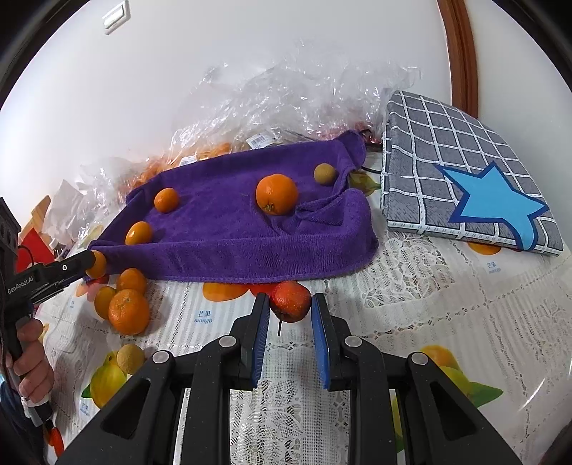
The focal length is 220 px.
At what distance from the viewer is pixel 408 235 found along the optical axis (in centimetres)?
17.8

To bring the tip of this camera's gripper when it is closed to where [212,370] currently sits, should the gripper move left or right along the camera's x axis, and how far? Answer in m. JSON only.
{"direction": "left", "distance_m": 0.027}

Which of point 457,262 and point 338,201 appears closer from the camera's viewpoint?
point 457,262

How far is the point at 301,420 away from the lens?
94 mm

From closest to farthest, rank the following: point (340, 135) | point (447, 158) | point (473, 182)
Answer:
point (473, 182), point (447, 158), point (340, 135)

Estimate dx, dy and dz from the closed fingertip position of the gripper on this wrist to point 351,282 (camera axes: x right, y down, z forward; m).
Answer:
(0.045, -0.007, 0.031)

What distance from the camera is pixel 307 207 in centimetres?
20.5

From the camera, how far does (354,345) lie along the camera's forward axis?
7.6 centimetres

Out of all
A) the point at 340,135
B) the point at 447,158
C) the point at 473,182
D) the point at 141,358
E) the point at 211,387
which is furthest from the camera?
the point at 340,135

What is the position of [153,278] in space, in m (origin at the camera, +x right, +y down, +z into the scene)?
(-0.144, 0.037, 0.197)

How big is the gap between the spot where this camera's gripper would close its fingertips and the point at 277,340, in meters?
0.030

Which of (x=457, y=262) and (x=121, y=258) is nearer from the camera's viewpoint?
(x=457, y=262)

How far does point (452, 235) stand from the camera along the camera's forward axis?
0.157m

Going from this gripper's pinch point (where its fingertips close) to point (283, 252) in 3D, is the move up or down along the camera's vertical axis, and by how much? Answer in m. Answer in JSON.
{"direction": "up", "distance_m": 0.030}

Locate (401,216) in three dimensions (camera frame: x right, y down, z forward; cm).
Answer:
(9.5, -2.3, 17.1)

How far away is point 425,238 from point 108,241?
384mm

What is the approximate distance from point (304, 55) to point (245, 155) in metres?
0.181

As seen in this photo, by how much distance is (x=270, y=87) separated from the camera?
0.349 m

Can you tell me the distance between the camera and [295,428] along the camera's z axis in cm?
9.0

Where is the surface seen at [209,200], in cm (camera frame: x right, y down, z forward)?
(-11.1, -5.9, 28.7)

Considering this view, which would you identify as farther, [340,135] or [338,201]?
[340,135]

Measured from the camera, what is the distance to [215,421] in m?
0.042

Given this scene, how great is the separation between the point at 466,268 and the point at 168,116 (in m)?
0.622

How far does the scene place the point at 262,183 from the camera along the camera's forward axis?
214 millimetres

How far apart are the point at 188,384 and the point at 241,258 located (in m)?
0.107

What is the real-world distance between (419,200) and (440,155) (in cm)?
11.9

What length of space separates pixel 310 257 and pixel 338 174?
139 millimetres
